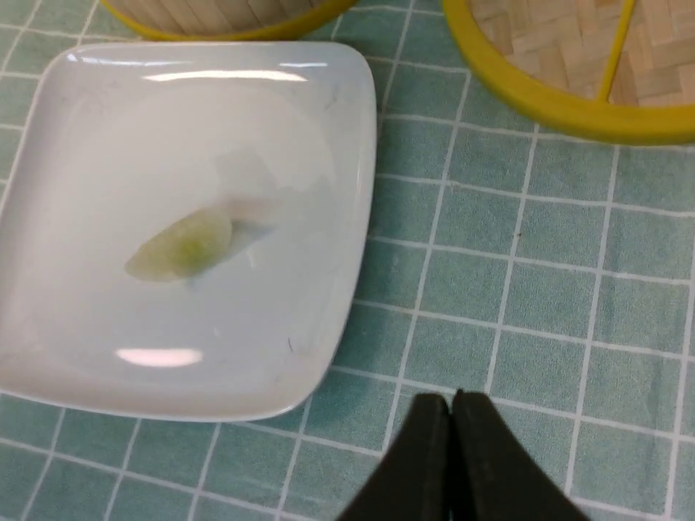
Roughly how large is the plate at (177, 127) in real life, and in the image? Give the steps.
Actual size ≈ 23.8 cm
Opposite edges: (140, 416), (197, 43)
Size in pixels = sqrt((197 - 140)^2 + (416 - 43)^2) = 377 px
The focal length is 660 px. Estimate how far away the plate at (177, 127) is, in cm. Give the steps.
Distance from the camera = focal length * actual size / size in pixels = 660 * 23.8 / 377 = 41.7 cm
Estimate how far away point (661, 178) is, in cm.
36.5
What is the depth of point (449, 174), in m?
0.389
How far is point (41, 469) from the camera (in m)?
0.379
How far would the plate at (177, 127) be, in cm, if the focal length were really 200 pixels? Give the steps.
Distance from the camera = focal length * actual size / size in pixels = 200 * 23.8 / 377 = 12.6 cm
